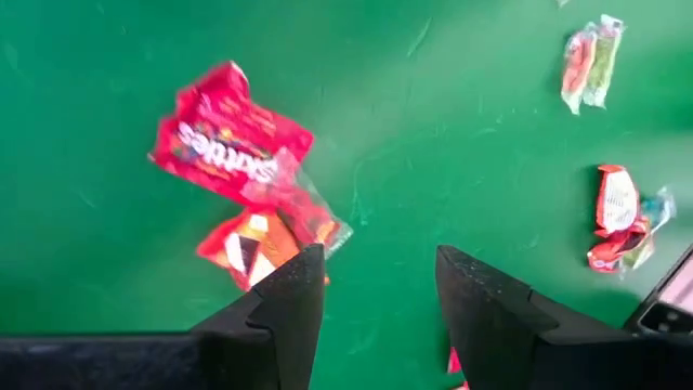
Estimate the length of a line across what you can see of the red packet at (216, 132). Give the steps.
Real span ≈ 6.8 cm
Edge pixels: (177, 96), (270, 182)
Span in the image = √((270 − 177)² + (182 − 96)²) = 127 px
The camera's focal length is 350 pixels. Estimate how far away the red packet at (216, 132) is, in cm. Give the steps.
Distance = focal length × real span / span in the image = 350 × 6.8 / 127 = 18.7 cm
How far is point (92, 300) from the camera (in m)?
0.192
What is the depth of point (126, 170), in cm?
19.0
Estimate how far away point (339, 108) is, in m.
0.234
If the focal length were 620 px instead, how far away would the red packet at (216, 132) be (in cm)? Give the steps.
Distance = focal length × real span / span in the image = 620 × 6.8 / 127 = 33.2 cm
